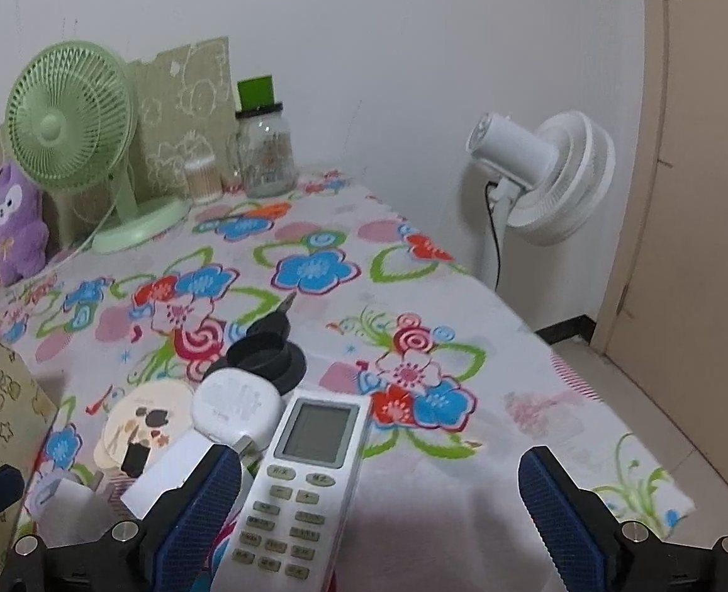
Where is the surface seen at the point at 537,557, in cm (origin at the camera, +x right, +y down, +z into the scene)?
(7.5, 11.1, 12.7)

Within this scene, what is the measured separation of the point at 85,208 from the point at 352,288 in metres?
0.586

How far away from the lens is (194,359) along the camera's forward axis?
0.261 metres

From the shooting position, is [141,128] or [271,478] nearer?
[271,478]

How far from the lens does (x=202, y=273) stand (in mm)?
375

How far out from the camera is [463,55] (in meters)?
0.664

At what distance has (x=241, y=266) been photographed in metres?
0.376

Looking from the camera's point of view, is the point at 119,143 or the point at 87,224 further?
the point at 87,224

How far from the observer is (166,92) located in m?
0.540

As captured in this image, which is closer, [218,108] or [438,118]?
[218,108]

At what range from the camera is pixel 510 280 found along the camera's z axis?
1.026 meters

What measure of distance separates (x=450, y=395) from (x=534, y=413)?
0.050 meters

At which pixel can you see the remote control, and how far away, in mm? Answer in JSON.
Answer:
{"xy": [297, 499], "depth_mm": 147}

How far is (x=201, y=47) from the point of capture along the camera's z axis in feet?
1.707

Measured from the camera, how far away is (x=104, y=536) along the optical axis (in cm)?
5.9

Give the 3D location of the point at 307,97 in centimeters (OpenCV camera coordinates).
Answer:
(-10.3, -36.1, 63.1)

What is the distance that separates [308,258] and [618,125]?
100.7cm

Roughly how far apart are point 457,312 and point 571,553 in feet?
0.731
